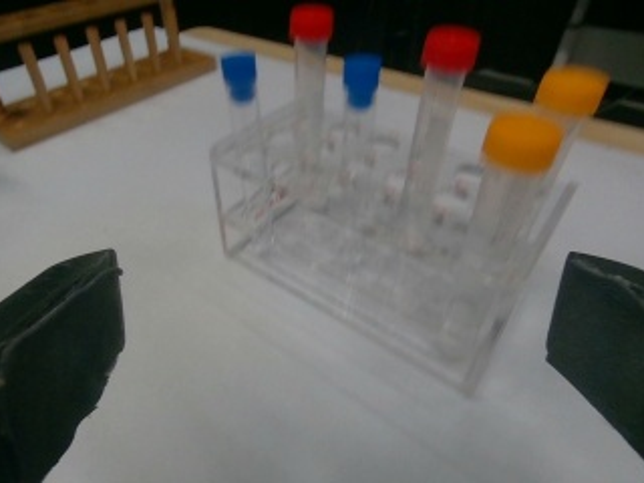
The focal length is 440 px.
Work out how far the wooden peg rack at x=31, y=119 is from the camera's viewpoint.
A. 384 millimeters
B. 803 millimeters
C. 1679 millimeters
A
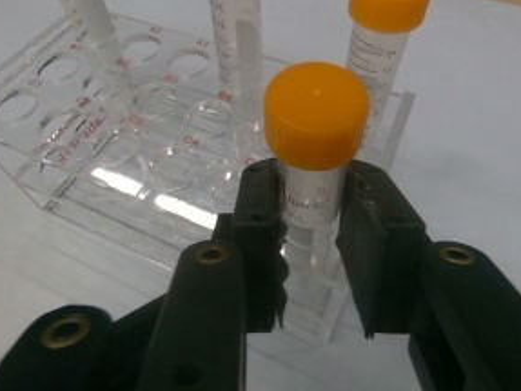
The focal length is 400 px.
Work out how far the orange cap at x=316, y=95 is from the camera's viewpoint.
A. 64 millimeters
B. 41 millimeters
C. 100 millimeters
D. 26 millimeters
A
